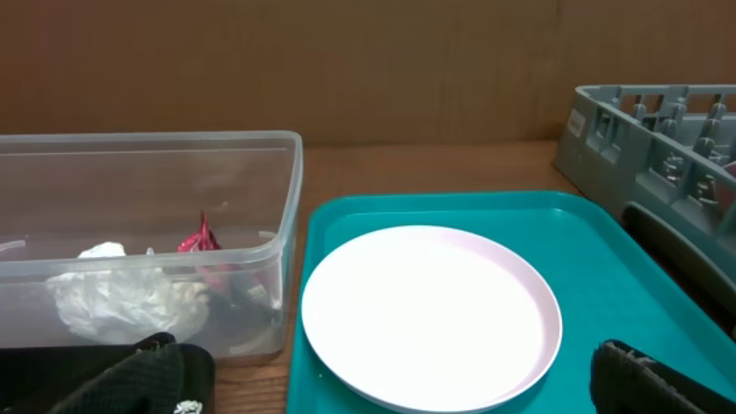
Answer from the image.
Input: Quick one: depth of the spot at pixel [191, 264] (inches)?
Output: Approximately 9.2 in
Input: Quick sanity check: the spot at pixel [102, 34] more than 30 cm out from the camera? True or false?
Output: True
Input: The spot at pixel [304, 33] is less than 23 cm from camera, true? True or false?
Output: False
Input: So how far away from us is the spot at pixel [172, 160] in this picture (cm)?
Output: Approximately 38.6 cm
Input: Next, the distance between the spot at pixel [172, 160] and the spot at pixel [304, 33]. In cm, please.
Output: Approximately 24.3 cm
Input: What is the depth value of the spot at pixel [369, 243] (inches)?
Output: Approximately 14.4 in
